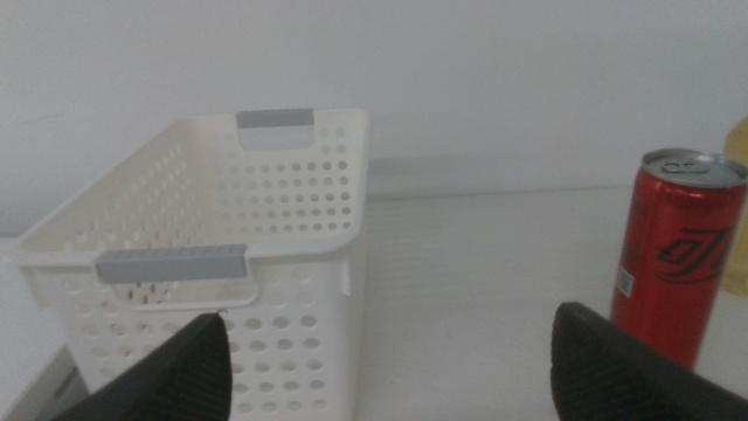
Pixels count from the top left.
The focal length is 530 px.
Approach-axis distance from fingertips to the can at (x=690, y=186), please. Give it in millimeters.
161
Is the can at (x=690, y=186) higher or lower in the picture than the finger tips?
higher
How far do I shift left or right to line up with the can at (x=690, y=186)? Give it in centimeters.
16.2 to the right
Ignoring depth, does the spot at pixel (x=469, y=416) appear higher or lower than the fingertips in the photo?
lower
